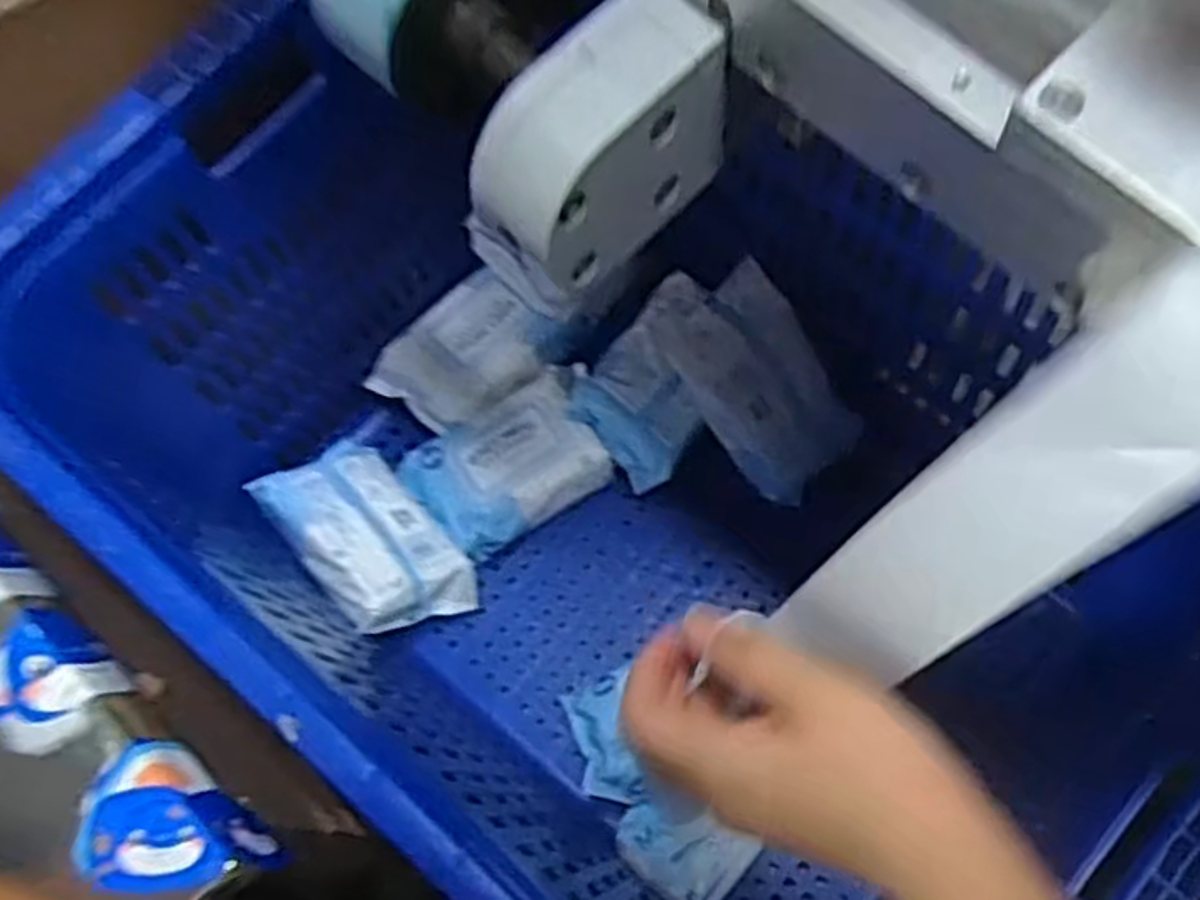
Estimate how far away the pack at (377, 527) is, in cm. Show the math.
Endpoints: (327, 449), (467, 615)
True span ≈ 17.6 cm
Span in the image = √((467 − 327)² + (615 − 449)²) = 217 px
Focal length ≈ 1060 px
Depth = focal length × true span ÷ span in the image = 1060 × 17.6 ÷ 217 = 86.0 cm
